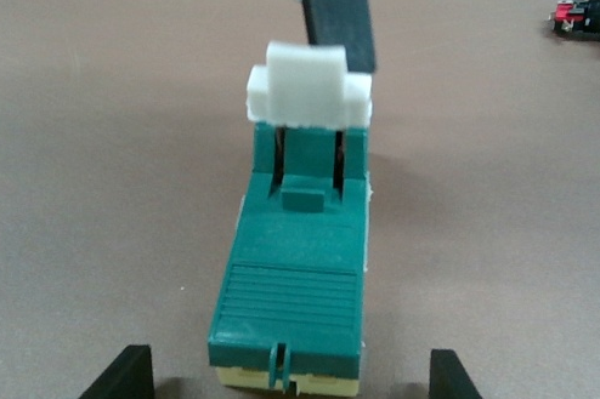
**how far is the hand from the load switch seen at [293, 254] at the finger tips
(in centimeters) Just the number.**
4.6

